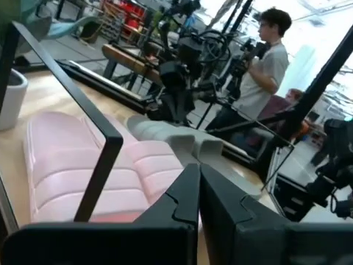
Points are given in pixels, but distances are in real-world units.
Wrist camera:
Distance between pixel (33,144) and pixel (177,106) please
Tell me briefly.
Going straight from pixel (33,144) to pixel (177,106) covers 0.408 m.
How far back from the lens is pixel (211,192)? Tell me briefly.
Measured from the camera, pixel (211,192) is 0.079 m away.
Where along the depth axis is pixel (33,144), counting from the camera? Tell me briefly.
The camera is separated from pixel (33,144) by 0.255 m.
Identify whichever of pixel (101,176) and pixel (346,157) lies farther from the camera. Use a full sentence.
Comparing how far pixel (101,176) and pixel (346,157) are from the camera, the farther is pixel (346,157).
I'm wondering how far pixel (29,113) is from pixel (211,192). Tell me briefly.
Between pixel (211,192) and pixel (29,113), the distance is 0.469 m.
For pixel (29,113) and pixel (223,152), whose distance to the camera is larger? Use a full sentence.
Depth comparison of pixel (29,113) and pixel (223,152): the farther is pixel (223,152).
